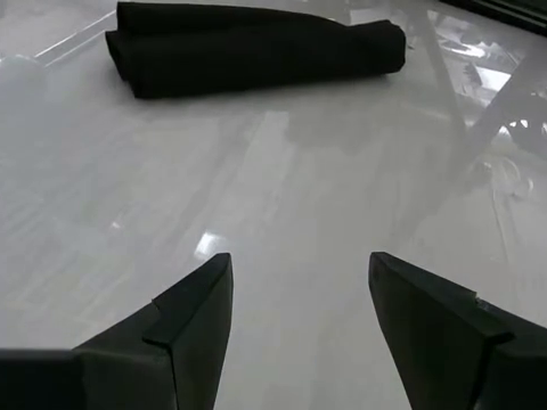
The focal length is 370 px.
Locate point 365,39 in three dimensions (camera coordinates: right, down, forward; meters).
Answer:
(0.078, -0.141, 0.316)

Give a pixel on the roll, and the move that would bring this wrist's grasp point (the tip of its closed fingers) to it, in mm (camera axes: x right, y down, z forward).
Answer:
(256, 49), offset (-20, -135, 163)

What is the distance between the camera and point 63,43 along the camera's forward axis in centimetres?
25.3

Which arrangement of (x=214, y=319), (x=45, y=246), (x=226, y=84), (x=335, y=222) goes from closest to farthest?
(x=214, y=319), (x=45, y=246), (x=335, y=222), (x=226, y=84)

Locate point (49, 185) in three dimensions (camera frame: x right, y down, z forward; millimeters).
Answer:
(-106, -9, 171)

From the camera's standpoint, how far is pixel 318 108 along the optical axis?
287 millimetres

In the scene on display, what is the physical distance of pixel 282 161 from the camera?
0.230 metres

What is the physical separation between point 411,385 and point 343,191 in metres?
0.152

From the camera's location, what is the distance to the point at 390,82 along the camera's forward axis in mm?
358

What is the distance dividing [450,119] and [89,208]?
311 mm

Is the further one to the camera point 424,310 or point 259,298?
point 259,298

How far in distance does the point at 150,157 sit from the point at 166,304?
14.6cm

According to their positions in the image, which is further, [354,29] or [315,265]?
[354,29]

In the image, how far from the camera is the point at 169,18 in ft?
0.853

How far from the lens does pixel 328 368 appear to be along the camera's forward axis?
0.147 m

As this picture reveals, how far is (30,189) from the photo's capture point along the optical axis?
0.166m

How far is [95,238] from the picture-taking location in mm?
158

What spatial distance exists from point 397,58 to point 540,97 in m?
0.235
